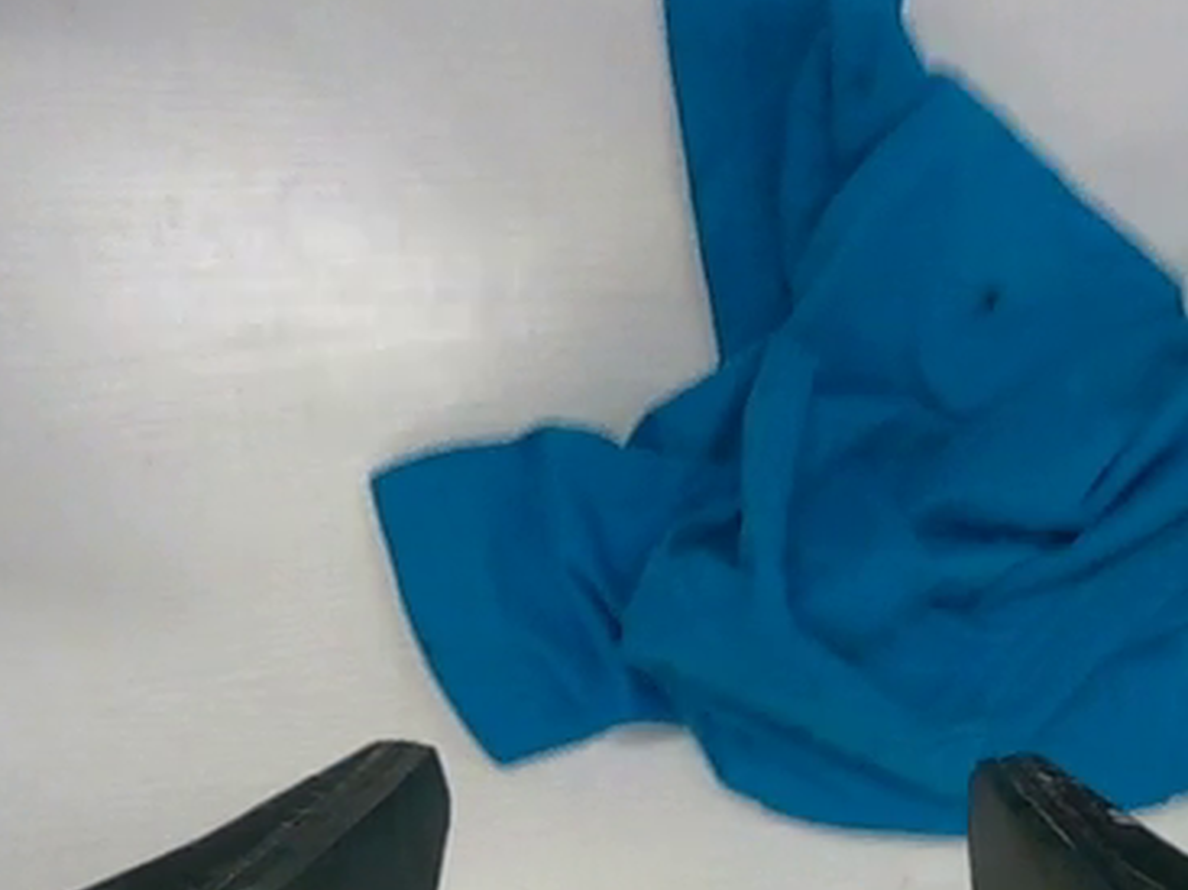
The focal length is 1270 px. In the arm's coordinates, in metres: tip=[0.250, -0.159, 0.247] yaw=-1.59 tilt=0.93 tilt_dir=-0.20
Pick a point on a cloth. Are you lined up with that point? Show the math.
Cloth: at (979, 503)
Where the gripper would land, going straight down: (554, 705)
Error right in the image ≈ 0.106 m
Error up in the image ≈ 0.055 m
Image right, in the arm's axes = (cos(yaw), sin(yaw)) = (cos(-1.59), sin(-1.59)) = (-0.019, -1.000)
Image up, in the arm's axes = (-sin(yaw), cos(yaw)) = (1.000, -0.019)
Move = error right × image right + error up × image up = 0.106 × (-0.019, -1.000) + 0.055 × (1.000, -0.019) = (0.053, -0.107) m
New position = tip + move = (0.250, -0.159) + (0.053, -0.107) = (0.303, -0.266) m
Distance to move = √(0.053² + (-0.107)²) = 0.119 m
Lined up (within 0.02 m)? 0.119 ≥ 0.02, so no
